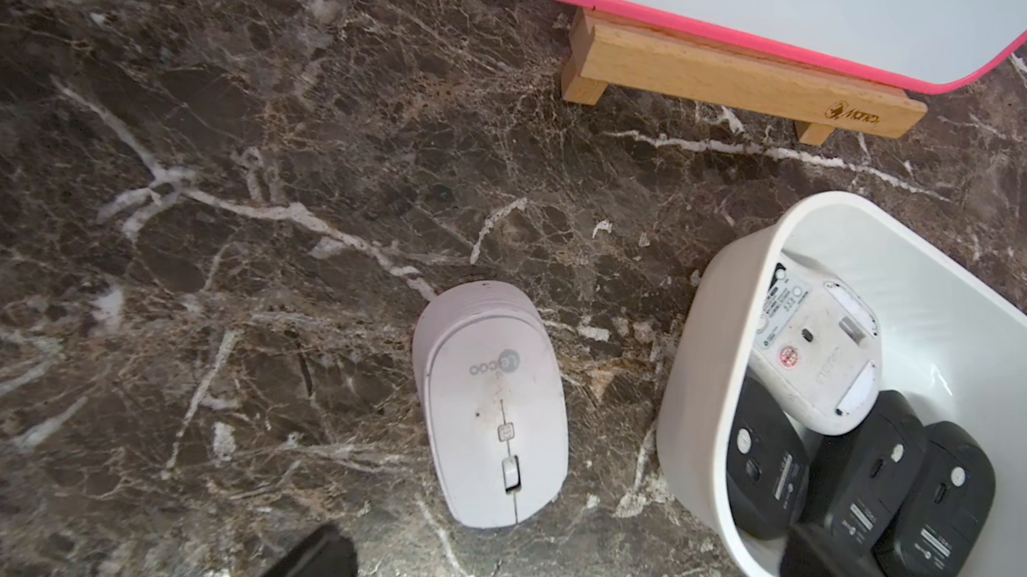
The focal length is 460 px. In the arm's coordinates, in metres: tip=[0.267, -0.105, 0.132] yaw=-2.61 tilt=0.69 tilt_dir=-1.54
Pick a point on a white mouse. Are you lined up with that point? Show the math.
White mouse: pixel (490, 387)
Going straight down, the gripper lands at: (482, 457)
Offset right in the image ~ 0.000 m
Offset up in the image ~ 0.026 m
Image right, in the arm's axes = (cos(yaw), sin(yaw)) = (cos(-2.61), sin(-2.61)) = (-0.862, -0.507)
Image up, in the arm's axes = (-sin(yaw), cos(yaw)) = (0.507, -0.862)
Move = offset right * image right + offset up * image up = 0.000 * (-0.862, -0.507) + 0.026 * (0.507, -0.862) = (0.013, -0.022) m
Goal = tip + move = (0.267, -0.105) + (0.013, -0.022) = (0.280, -0.127) m
Length of the move = sqrt(0.013**2 + (-0.022)**2) = 0.026 m
Lined up (within 0.02 m)? 0.026 >= 0.02, so no
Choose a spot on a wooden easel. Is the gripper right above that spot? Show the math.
Wooden easel: pixel (630, 53)
Going straight down, the gripper lands at: (482, 457)
Offset right in the image ~ 0.048 m
Offset up in the image ~ 0.148 m
Image right, in the arm's axes = (cos(yaw), sin(yaw)) = (cos(-2.61), sin(-2.61)) = (-0.862, -0.507)
Image up, in the arm's axes = (-sin(yaw), cos(yaw)) = (0.507, -0.862)
Move = offset right * image right + offset up * image up = 0.048 * (-0.862, -0.507) + 0.148 * (0.507, -0.862) = (0.034, -0.152) m
Goal = tip + move = (0.267, -0.105) + (0.034, -0.152) = (0.301, -0.257) m
Length of the move = sqrt(0.034**2 + (-0.152)**2) = 0.156 m
Lined up (within 0.02 m)? 0.156 >= 0.02, so no
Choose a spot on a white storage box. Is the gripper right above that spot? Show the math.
White storage box: pixel (978, 367)
Going straight down, the gripper lands at: (482, 457)
Offset right in the image ~ 0.309 m
Offset up in the image ~ 0.030 m
Image right, in the arm's axes = (cos(yaw), sin(yaw)) = (cos(-2.61), sin(-2.61)) = (-0.862, -0.507)
Image up, in the arm's axes = (-sin(yaw), cos(yaw)) = (0.507, -0.862)
Move = offset right * image right + offset up * image up = 0.309 * (-0.862, -0.507) + 0.030 * (0.507, -0.862) = (-0.251, -0.183) m
Goal = tip + move = (0.267, -0.105) + (-0.251, -0.183) = (0.016, -0.288) m
Length of the move = sqrt((-0.251)**2 + (-0.183)**2) = 0.311 m
Lined up (within 0.02 m)? 0.311 >= 0.02, so no
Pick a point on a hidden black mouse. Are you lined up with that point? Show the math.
Hidden black mouse: pixel (766, 449)
Going straight down, the gripper lands at: (482, 457)
Offset right in the image ~ 0.135 m
Offset up in the image ~ -0.005 m
Image right, in the arm's axes = (cos(yaw), sin(yaw)) = (cos(-2.61), sin(-2.61)) = (-0.862, -0.507)
Image up, in the arm's axes = (-sin(yaw), cos(yaw)) = (0.507, -0.862)
Move = offset right * image right + offset up * image up = 0.135 * (-0.862, -0.507) + (-0.005) * (0.507, -0.862) = (-0.119, -0.064) m
Goal = tip + move = (0.267, -0.105) + (-0.119, -0.064) = (0.148, -0.169) m
Length of the move = sqrt((-0.119)**2 + (-0.064)**2) = 0.135 m
Lined up (within 0.02 m)? 0.135 >= 0.02, so no
